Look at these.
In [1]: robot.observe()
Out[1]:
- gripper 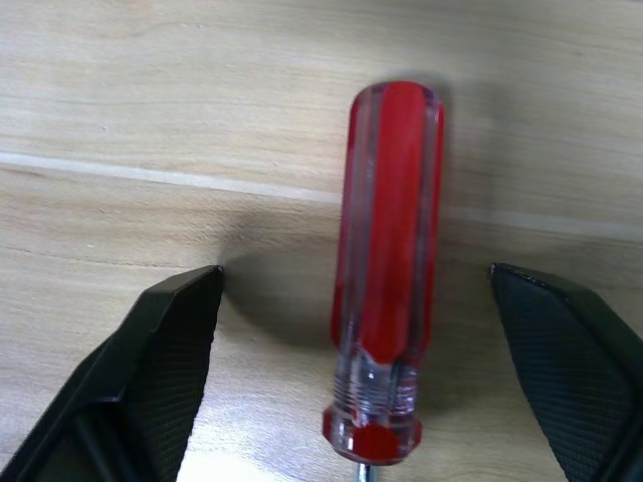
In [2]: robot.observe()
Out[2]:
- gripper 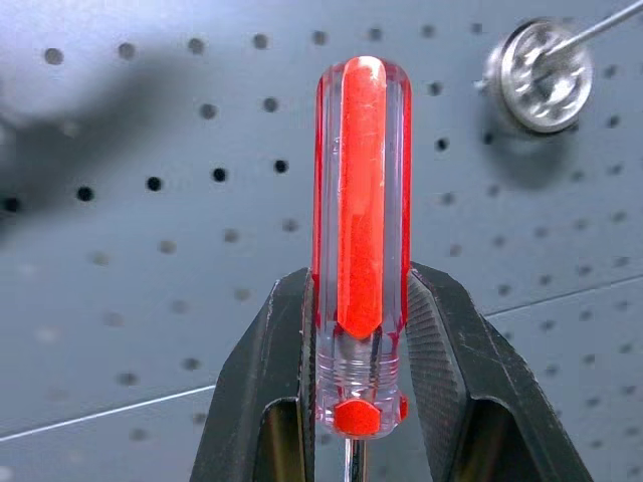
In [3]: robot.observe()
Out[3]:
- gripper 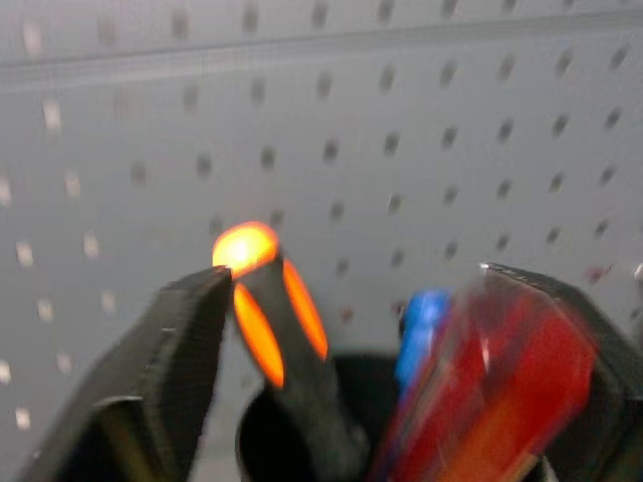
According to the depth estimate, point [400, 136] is 182 mm from the camera.
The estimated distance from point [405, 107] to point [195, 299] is 138 mm.
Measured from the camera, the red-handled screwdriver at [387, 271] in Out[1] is 85 mm away.
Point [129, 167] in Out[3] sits 171 mm from the camera.
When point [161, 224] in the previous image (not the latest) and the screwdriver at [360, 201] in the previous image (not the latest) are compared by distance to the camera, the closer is the screwdriver at [360, 201] in the previous image (not the latest).
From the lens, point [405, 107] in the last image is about 178 mm away.
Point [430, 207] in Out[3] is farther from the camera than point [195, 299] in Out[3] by 119 mm.
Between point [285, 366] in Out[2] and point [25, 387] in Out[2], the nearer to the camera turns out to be point [285, 366] in Out[2].
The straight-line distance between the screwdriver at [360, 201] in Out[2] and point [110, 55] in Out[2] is 140 mm.
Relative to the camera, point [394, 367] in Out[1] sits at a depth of 84 mm.
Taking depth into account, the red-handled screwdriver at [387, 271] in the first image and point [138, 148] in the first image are 76 mm apart.
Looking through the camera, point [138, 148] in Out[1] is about 108 mm away.
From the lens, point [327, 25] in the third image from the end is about 109 mm away.
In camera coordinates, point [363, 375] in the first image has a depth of 84 mm.
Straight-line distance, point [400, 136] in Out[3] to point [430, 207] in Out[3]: 39 mm.
